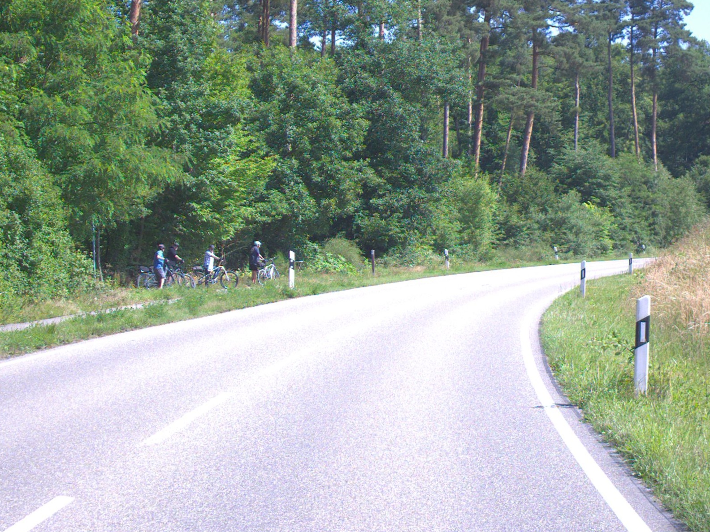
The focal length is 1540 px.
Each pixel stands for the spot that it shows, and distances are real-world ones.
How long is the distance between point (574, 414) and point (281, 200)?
52077 millimetres

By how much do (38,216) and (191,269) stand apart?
710 inches

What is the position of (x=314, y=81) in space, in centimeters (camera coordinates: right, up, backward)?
(-178, 812, -6804)

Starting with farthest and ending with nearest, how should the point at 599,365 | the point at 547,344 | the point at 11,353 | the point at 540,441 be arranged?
the point at 547,344, the point at 11,353, the point at 599,365, the point at 540,441

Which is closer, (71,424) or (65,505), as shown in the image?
(65,505)

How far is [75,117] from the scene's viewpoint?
40.3m

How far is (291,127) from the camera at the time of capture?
2652 inches

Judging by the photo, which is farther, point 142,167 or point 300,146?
point 300,146

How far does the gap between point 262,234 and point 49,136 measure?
25.6 m

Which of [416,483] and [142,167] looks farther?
[142,167]

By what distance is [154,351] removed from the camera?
64.9 feet

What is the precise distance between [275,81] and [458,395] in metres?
54.5

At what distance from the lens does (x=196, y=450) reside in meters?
10.9

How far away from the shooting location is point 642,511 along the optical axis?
8769mm

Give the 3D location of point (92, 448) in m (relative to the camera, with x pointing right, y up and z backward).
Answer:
(-1.87, -1.29, -10.97)

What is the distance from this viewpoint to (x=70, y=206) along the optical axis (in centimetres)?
3721

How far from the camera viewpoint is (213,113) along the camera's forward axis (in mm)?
57765

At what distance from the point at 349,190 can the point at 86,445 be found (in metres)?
58.4

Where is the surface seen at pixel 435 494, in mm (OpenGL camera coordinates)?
(479, -1358, -9173)

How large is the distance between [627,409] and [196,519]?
5510 mm

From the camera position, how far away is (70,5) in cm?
4192

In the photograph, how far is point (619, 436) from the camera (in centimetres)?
1168

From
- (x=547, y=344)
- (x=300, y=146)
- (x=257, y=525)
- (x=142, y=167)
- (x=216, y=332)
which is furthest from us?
(x=300, y=146)
